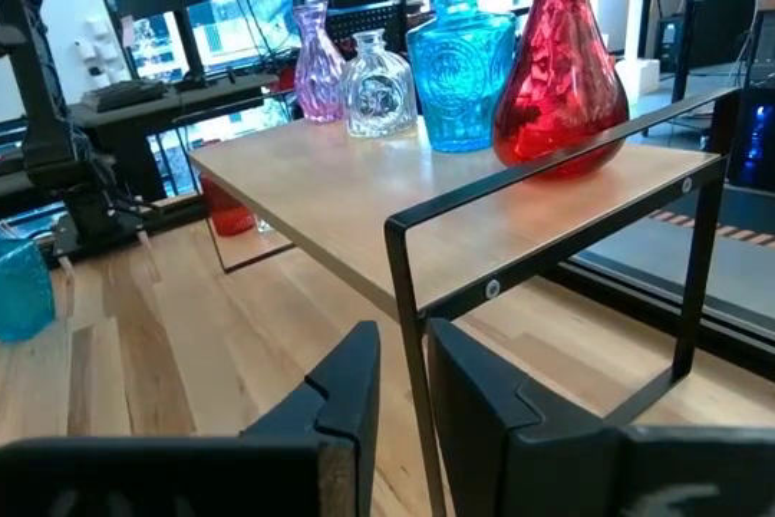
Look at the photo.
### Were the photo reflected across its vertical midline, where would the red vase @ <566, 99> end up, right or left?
Left

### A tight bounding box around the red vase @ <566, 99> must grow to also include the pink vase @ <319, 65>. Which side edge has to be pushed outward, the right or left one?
Left

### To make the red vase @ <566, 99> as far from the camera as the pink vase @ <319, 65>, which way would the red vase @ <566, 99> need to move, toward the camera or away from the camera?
Away from the camera

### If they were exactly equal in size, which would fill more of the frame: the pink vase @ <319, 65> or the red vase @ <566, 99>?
The red vase

